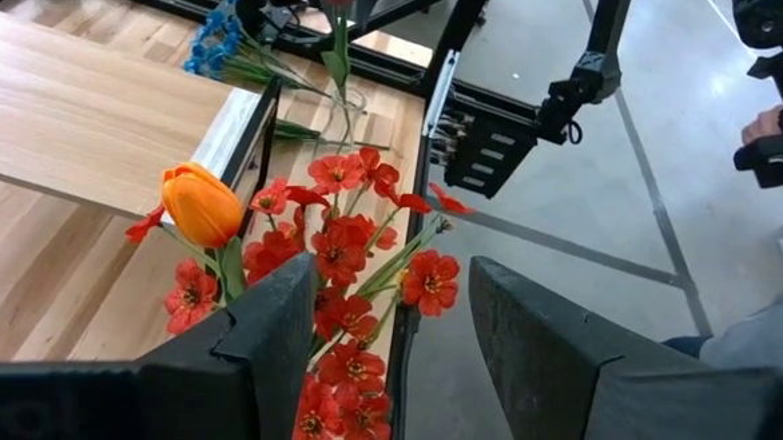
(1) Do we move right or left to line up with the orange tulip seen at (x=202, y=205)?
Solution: Left
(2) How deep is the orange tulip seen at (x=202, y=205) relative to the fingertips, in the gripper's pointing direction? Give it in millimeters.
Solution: 94 millimeters
